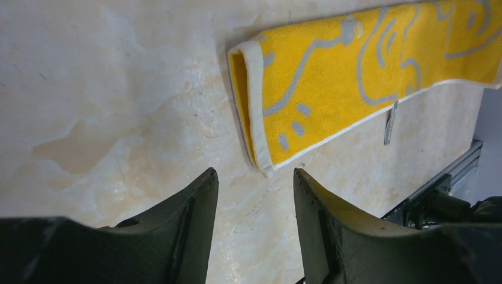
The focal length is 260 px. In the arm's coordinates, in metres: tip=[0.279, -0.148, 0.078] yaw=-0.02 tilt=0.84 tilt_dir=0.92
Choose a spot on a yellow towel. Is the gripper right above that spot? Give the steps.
Yellow towel: pixel (323, 73)
Spot straight below the gripper: (208, 150)
Offset right in the picture ≈ 0.119 m
Offset up in the picture ≈ 0.062 m
Picture right, in the arm's axes = (cos(yaw), sin(yaw)) = (cos(-0.02), sin(-0.02)) = (1.000, -0.020)
Picture up, in the arm's axes = (-sin(yaw), cos(yaw)) = (0.020, 1.000)
Move = offset right * picture right + offset up * picture up = 0.119 * (1.000, -0.020) + 0.062 * (0.020, 1.000) = (0.120, 0.060) m
Target = tip + move = (0.279, -0.148) + (0.120, 0.060) = (0.399, -0.088) m
Length of the move = sqrt(0.120^2 + 0.060^2) = 0.134 m
Lined up (within 0.02 m)? 0.134 >= 0.02, so no
